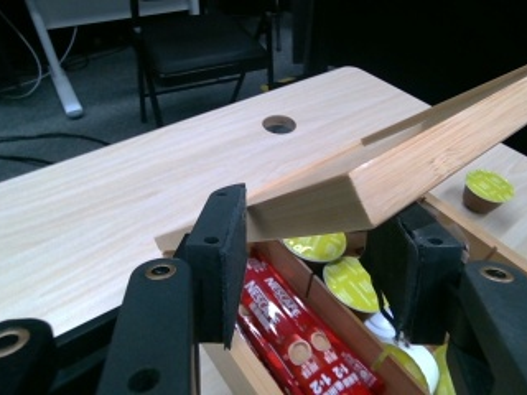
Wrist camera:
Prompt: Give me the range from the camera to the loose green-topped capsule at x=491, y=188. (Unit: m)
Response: roughly 0.398 metres

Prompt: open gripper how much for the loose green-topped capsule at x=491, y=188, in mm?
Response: roughly 48 millimetres

